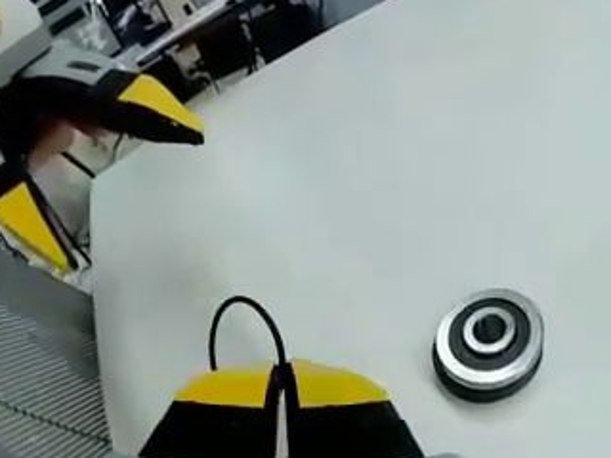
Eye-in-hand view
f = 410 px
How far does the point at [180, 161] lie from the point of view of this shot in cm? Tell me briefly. Its depth is about 42.8 centimeters.
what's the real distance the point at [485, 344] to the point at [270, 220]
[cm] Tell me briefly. About 17.8 centimeters.
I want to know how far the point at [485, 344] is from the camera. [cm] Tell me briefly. Somewhere near 13.2 centimeters.
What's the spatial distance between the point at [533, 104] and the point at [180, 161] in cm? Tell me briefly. approx 35.4 centimeters
